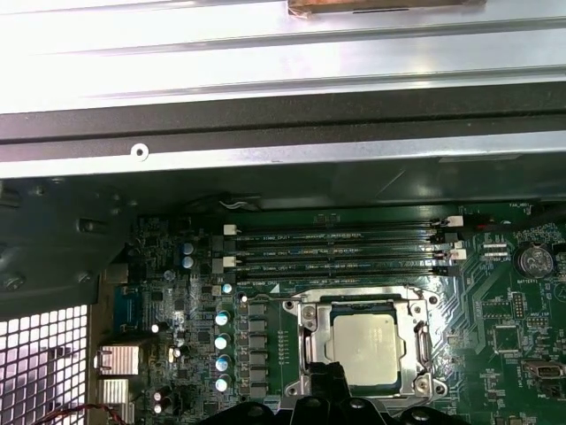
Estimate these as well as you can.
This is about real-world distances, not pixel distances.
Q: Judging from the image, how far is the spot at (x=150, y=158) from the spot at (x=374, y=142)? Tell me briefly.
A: Looks like 6.0 cm.
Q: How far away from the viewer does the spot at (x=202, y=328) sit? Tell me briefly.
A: Roughly 23.5 cm.
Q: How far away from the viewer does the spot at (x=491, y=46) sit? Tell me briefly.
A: Approximately 26.9 cm.
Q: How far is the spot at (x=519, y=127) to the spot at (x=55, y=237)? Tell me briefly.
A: Roughly 16.6 cm.
